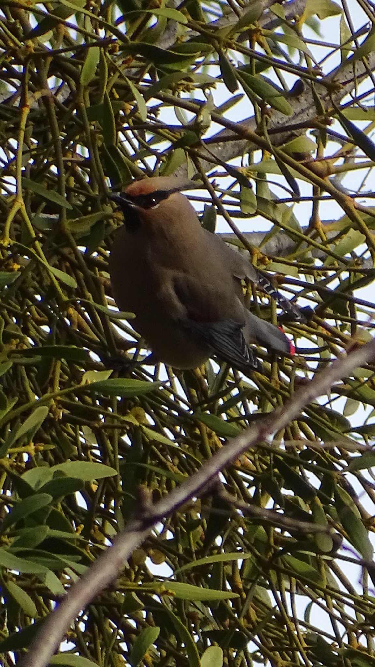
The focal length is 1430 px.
<question>Find the true width of the perched bird at (184, 282). (Unit: m) Reply in plain English.</question>
<answer>Measured across, the perched bird at (184, 282) comes to 0.078 m.</answer>
